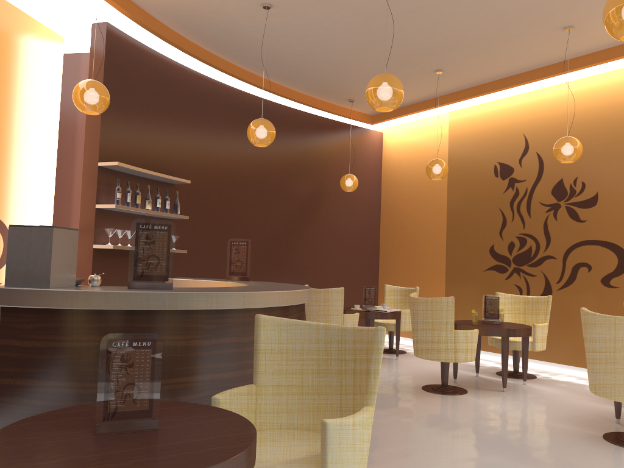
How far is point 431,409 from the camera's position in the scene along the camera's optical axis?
496 centimetres

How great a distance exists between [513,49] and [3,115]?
5.76 metres

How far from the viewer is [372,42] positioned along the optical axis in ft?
21.5

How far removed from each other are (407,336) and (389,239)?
1.75 meters

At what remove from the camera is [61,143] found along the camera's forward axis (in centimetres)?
666

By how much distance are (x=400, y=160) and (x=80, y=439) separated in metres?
8.48

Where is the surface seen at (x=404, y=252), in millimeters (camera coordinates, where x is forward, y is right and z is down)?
(9442, 1624, 325)

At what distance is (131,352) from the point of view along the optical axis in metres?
1.88

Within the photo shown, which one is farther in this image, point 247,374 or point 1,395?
point 247,374

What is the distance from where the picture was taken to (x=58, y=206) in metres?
6.61

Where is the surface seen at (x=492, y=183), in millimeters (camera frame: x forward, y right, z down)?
(8126, 2717, -765)

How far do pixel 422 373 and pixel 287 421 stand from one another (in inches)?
169

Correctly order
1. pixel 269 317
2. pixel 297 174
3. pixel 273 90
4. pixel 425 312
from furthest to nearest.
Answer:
pixel 297 174
pixel 273 90
pixel 425 312
pixel 269 317

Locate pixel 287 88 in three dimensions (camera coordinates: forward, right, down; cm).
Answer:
(833, -38, -225)

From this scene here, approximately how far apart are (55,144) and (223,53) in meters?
2.41

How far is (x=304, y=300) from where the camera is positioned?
3.91 meters

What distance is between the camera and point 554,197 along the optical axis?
733cm

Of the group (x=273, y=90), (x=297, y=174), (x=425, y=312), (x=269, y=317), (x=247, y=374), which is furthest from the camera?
(x=297, y=174)

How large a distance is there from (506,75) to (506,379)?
4.16 meters

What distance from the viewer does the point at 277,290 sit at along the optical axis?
3.55 metres

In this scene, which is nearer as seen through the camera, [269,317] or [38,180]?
[269,317]

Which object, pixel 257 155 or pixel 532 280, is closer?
pixel 532 280

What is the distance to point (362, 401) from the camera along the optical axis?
7.88 feet
